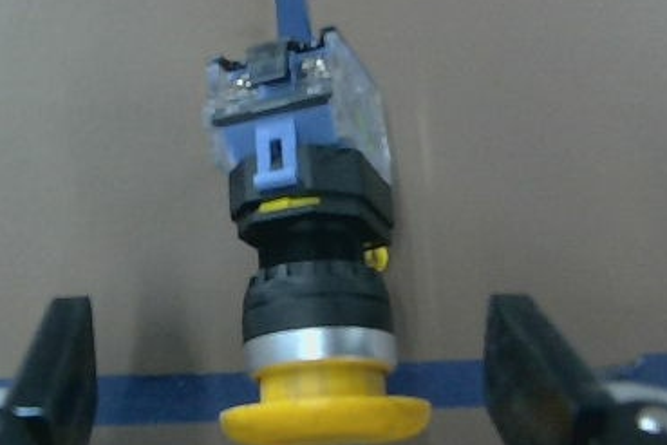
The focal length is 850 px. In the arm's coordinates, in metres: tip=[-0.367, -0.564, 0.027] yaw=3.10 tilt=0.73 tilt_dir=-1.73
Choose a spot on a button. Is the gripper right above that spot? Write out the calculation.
Button: at (306, 225)
Where the gripper would land: (290, 336)
Offset right in the picture ≈ 0.002 m
Offset up in the picture ≈ 0.020 m
Picture right, in the arm's axes = (cos(yaw), sin(yaw)) = (cos(3.10), sin(3.10)) = (-0.999, 0.042)
Picture up, in the arm's axes = (-sin(yaw), cos(yaw)) = (-0.042, -0.999)
Move = offset right × picture right + offset up × picture up = 0.002 × (-0.999, 0.042) + 0.020 × (-0.042, -0.999) = (-0.003, -0.020) m
Target = tip + move = (-0.367, -0.564) + (-0.003, -0.020) = (-0.370, -0.584) m
Length of the move = √((-0.003)² + (-0.020)²) = 0.02022 m
Lined up (within 0.02 m)? 0.02022 ≥ 0.02, so no
